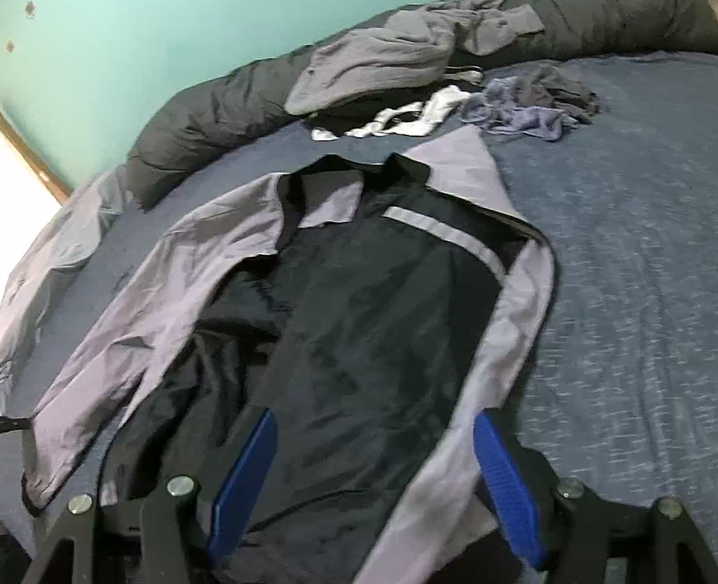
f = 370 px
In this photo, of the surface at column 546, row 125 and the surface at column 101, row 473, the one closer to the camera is the surface at column 101, row 473.
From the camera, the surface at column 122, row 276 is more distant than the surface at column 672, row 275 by 51.5 cm.
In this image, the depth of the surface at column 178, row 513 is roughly 6.2 cm.
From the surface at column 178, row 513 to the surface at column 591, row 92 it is 73.0 cm.
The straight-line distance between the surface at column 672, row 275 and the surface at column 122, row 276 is 100.0 cm.
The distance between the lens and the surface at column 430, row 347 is 24.6 cm.
